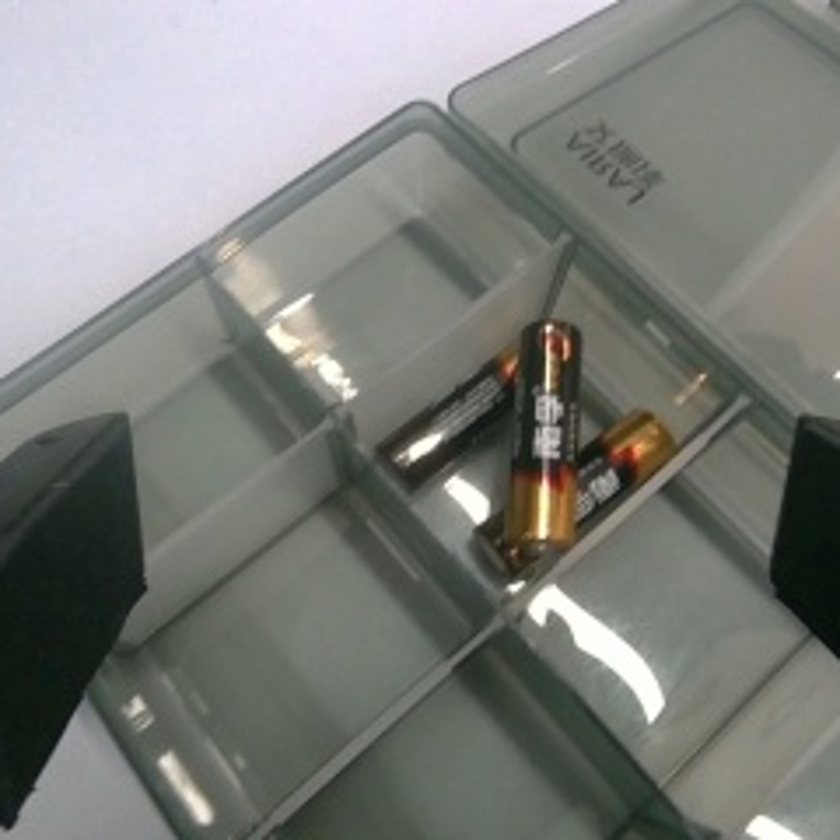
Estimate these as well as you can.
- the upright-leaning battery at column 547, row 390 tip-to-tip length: 0.051 m
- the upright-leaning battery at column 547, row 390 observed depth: 0.160 m
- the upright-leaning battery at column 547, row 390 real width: 0.012 m
